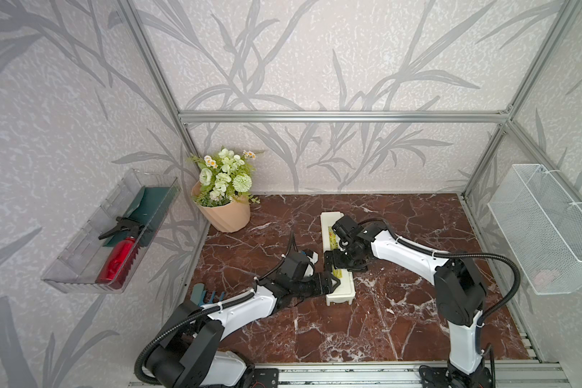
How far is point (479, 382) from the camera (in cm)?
74.6
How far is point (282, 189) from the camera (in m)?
1.261
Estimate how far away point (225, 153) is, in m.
0.903
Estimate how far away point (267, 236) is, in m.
1.086
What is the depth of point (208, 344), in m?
0.428
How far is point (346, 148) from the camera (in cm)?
109.7
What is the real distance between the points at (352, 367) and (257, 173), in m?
0.850
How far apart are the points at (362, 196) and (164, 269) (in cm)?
83.2
